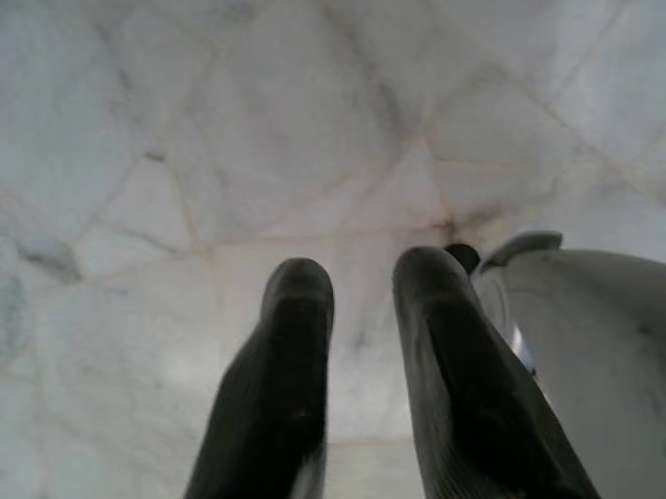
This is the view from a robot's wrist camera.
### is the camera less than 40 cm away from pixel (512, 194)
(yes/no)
no

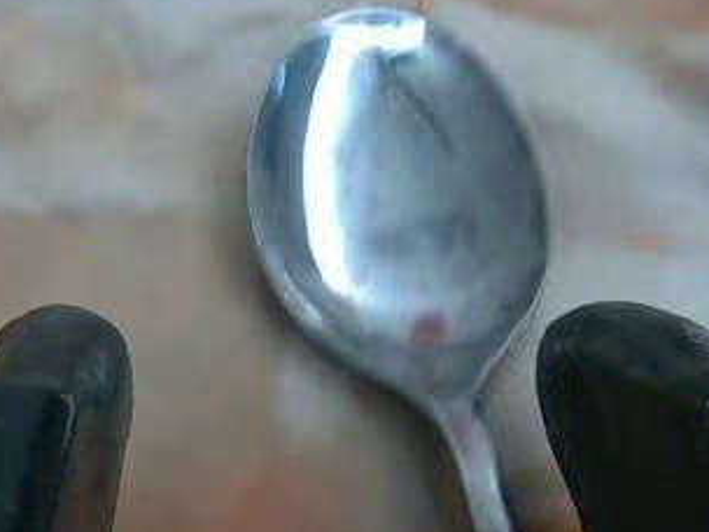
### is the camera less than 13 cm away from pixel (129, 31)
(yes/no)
no

